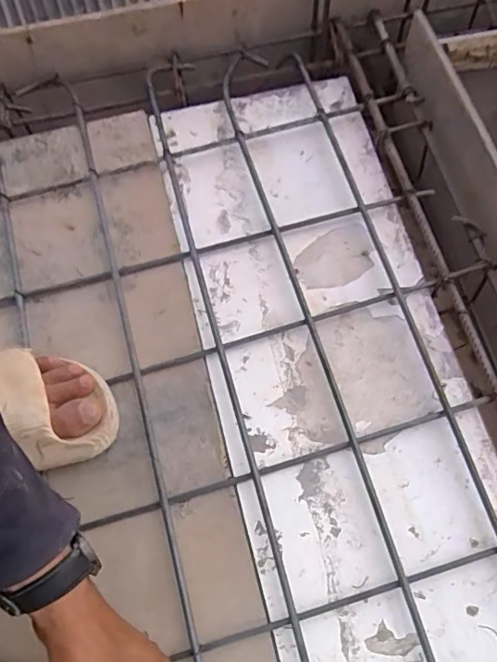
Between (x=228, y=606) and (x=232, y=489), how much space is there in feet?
0.37

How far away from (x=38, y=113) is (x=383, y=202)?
466 mm

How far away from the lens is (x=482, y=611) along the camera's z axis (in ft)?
1.48

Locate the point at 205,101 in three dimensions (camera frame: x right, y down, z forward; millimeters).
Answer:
(-50, -281, 748)

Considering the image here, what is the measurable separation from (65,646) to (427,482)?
14.12 inches

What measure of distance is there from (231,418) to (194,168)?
0.33 m

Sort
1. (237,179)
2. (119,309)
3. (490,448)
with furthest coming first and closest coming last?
(237,179) > (119,309) > (490,448)

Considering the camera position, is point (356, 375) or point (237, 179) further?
point (237, 179)

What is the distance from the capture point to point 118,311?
626 mm

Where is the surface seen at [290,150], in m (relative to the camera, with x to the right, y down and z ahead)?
(0.056, -0.215, 0.711)

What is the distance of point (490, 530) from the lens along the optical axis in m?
0.48

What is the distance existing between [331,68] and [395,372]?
41.9 cm

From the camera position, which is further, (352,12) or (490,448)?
(352,12)

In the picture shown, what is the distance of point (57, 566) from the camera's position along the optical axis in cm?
33.2

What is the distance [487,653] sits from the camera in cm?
43.3

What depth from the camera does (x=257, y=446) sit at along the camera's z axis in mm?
543

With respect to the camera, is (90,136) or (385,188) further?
(90,136)

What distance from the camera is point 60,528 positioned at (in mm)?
330

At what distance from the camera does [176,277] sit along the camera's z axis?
642 mm

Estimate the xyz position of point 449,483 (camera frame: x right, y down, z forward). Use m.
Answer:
(0.205, 0.158, 0.508)

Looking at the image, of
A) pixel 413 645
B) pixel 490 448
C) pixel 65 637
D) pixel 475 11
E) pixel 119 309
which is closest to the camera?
pixel 65 637

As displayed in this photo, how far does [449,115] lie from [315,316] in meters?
0.29

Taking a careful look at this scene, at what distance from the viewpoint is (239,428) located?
0.55 meters
